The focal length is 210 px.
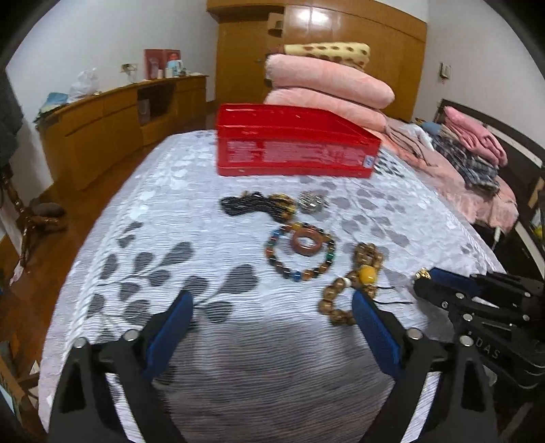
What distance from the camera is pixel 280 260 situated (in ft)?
0.547

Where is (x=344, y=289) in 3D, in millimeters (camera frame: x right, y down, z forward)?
(55, 44, 148)

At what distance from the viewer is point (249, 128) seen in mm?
225

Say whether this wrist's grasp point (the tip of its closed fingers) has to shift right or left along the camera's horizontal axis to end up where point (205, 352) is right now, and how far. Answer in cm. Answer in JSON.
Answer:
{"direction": "left", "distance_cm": 4.0}

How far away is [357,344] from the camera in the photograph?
116mm

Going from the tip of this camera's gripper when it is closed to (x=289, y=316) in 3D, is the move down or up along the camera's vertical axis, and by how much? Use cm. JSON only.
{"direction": "down", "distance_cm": 2.1}

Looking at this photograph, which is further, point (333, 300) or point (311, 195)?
point (311, 195)

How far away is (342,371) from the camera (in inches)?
4.02

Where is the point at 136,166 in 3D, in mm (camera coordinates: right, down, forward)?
(-1013, -490, 1256)

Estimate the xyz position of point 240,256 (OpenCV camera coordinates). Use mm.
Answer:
(-25, 20, 166)

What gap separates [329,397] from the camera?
0.089 meters

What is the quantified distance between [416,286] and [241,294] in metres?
0.142

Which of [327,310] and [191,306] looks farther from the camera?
[327,310]

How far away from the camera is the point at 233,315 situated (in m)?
0.127

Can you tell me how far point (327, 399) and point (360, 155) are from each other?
11.69 inches

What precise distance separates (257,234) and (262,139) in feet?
0.412

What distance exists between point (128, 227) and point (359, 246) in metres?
0.223

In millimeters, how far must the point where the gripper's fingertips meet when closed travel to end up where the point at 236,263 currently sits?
42

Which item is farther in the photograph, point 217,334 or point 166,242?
point 166,242

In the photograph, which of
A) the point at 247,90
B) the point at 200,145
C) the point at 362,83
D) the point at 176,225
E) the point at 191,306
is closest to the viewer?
the point at 191,306

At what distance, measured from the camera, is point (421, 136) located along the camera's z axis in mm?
884

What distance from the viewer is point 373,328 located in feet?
0.271

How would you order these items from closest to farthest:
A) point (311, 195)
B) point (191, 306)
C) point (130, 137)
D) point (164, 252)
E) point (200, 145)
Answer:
point (191, 306) < point (164, 252) < point (311, 195) < point (200, 145) < point (130, 137)

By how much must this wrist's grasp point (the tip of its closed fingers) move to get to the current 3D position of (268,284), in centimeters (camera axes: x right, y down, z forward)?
(-0.2, 0.3, 1.8)

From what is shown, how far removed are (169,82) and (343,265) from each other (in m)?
2.328

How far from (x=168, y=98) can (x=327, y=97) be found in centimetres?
178.4

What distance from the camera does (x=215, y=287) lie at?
0.466 feet
